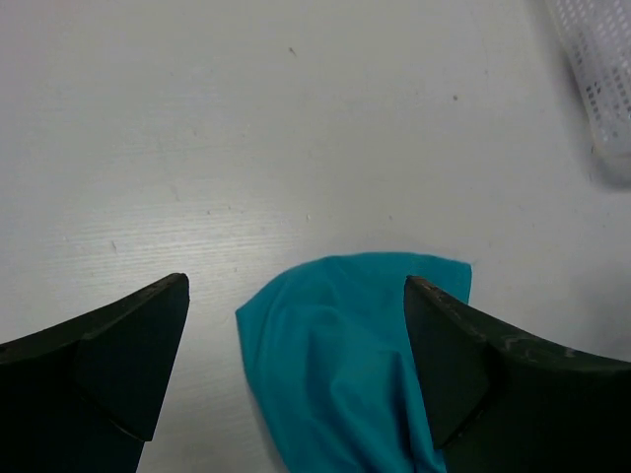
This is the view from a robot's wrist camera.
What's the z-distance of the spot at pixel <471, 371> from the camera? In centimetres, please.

8.7 cm.

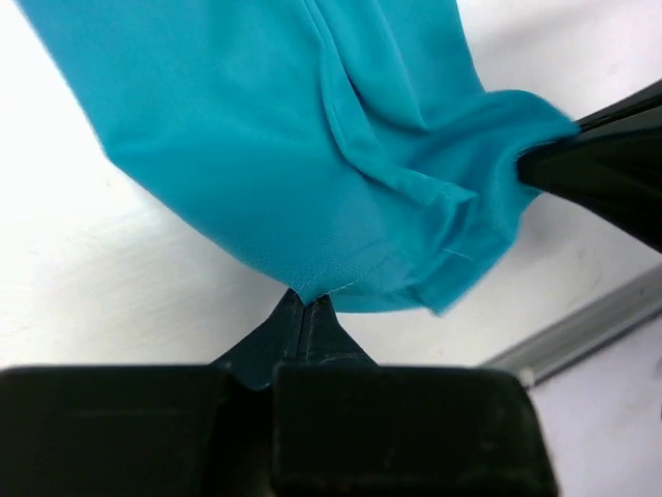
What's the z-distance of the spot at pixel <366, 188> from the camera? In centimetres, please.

20.0 cm.

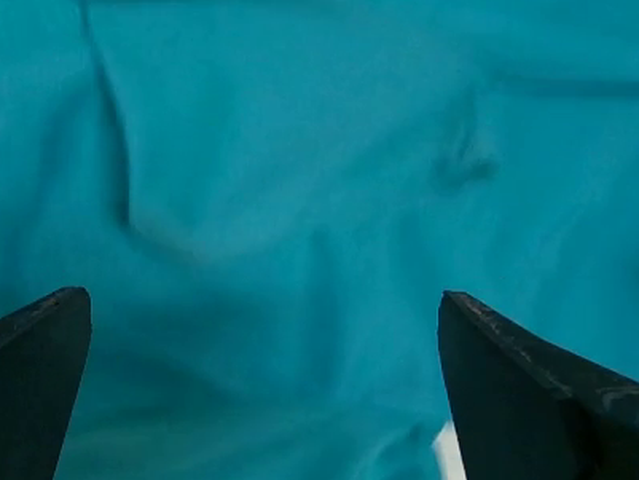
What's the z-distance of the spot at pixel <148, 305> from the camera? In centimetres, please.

22.6 cm.

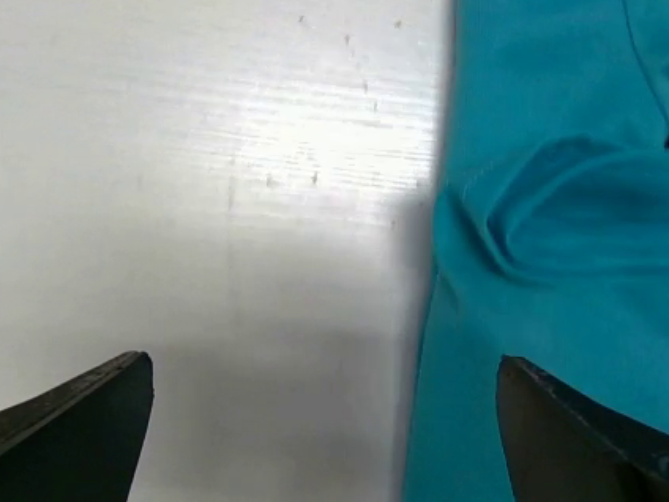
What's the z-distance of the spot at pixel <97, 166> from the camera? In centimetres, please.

24.3 cm.

